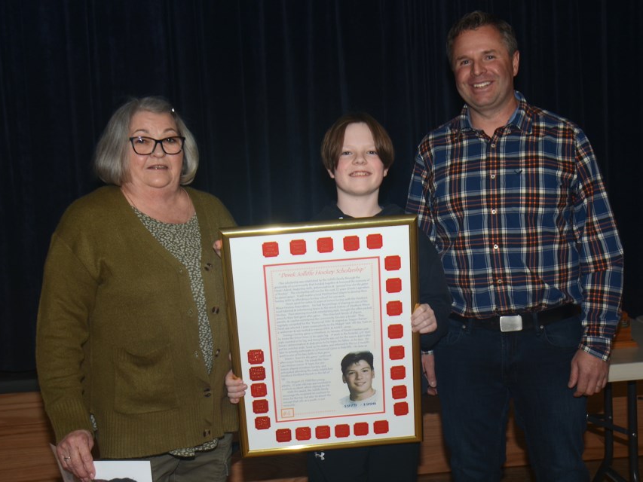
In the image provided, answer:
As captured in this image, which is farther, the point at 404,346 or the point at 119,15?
the point at 119,15

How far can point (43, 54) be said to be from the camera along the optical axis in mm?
2937

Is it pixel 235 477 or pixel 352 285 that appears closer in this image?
pixel 352 285

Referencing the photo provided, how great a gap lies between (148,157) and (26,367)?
1.85 metres

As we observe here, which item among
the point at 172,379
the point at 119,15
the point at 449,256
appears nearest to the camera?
the point at 172,379

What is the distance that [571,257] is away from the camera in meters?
2.11

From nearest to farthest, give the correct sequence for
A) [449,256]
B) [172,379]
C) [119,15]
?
[172,379] → [449,256] → [119,15]

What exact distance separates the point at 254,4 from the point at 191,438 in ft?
7.28

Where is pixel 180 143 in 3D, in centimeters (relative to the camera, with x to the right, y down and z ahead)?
(-47, -32, 193)

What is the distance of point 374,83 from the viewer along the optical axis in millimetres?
3177

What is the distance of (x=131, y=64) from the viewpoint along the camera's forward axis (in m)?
2.99

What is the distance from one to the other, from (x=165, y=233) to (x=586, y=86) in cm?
268

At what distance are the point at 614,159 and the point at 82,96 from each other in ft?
9.85

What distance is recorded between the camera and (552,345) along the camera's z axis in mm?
2070

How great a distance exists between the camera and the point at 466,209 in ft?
6.96

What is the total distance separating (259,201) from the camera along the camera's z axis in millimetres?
3176

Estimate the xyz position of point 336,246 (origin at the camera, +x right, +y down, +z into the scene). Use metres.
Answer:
(0.05, 0.02, 1.79)

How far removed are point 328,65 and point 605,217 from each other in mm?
1689

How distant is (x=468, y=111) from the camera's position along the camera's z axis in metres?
2.21

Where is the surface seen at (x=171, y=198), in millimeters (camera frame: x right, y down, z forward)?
(-495, -140, 1932)

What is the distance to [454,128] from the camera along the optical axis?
2217 millimetres

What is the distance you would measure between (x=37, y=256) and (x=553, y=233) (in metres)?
2.50

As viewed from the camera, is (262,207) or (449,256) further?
(262,207)
